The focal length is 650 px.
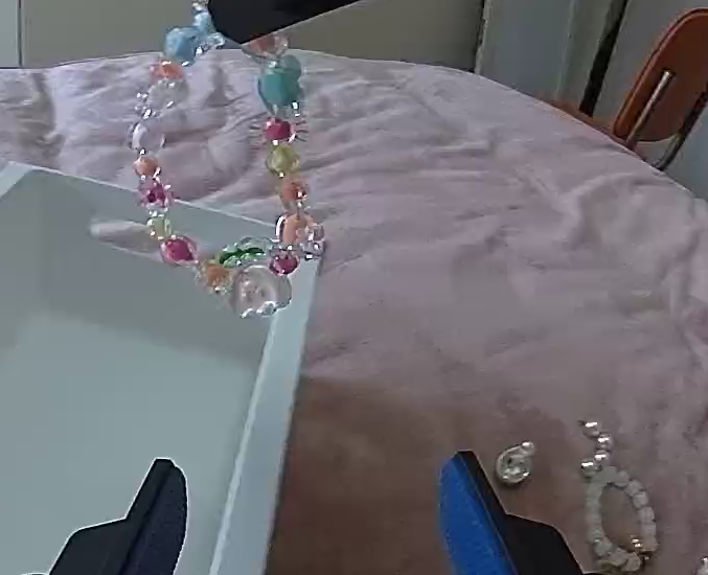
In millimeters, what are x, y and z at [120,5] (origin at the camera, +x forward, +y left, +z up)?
(1195, 478, 598)

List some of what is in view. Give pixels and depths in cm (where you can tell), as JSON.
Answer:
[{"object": "pink bedspread", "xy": [562, 269], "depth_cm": 54.2}, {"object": "small silver charm", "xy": [512, 460], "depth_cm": 36.2}, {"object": "pale bead ring", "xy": [617, 519]}, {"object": "beaded bracelet", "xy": [223, 177]}]

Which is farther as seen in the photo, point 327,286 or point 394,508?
point 327,286

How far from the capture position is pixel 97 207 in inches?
13.39

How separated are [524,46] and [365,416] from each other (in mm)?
1742

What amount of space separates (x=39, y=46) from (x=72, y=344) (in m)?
1.077

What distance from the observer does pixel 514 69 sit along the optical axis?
1.854 meters

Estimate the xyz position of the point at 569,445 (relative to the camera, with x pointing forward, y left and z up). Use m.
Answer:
(0.383, -0.138, -0.099)

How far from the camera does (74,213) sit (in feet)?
1.122

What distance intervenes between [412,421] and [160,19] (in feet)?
3.887

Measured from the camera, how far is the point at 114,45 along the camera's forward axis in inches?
48.77

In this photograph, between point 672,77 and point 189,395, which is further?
point 672,77

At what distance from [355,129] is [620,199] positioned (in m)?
0.308

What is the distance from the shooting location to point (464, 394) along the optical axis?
0.404 metres

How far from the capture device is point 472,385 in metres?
0.411

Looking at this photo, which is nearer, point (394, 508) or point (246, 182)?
point (394, 508)

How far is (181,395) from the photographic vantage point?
35.3 cm

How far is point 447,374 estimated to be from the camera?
0.414 m
